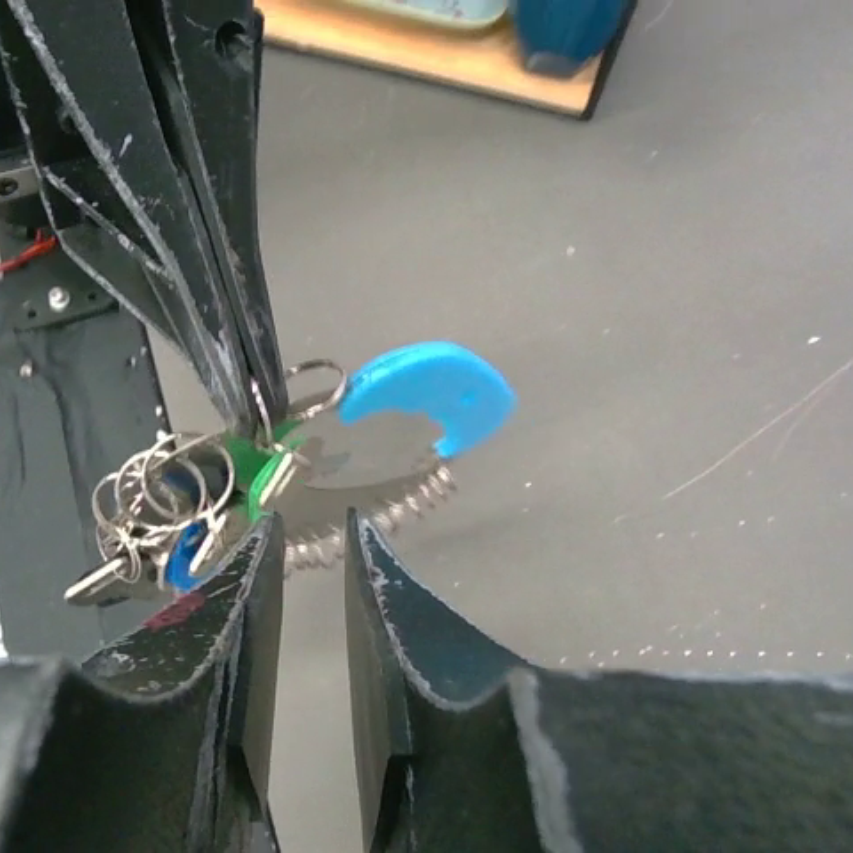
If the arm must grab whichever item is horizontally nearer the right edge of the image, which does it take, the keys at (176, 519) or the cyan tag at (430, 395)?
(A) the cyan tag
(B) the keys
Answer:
A
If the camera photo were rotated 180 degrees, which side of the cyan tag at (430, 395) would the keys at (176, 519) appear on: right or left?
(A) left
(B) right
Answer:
B
